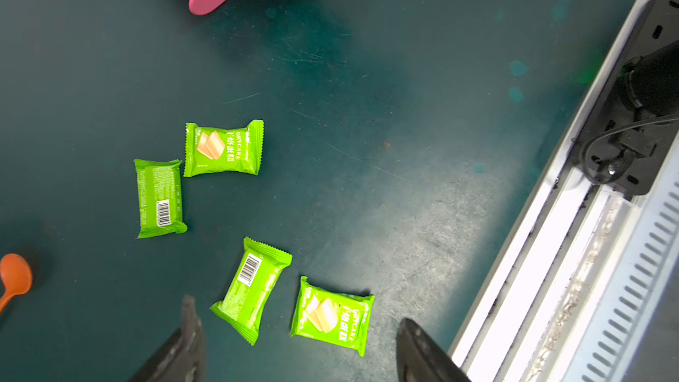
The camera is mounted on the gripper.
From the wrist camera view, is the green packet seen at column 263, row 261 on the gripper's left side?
yes
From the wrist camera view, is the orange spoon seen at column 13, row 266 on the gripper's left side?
yes
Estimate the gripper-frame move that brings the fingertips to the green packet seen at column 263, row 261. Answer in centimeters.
3.6 centimeters to the left, 9.4 centimeters down, 13.7 centimeters forward
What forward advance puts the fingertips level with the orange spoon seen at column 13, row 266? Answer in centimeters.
approximately 14.8 centimeters
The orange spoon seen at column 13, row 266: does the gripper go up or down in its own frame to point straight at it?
down
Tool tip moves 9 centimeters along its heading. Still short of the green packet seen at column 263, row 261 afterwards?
yes
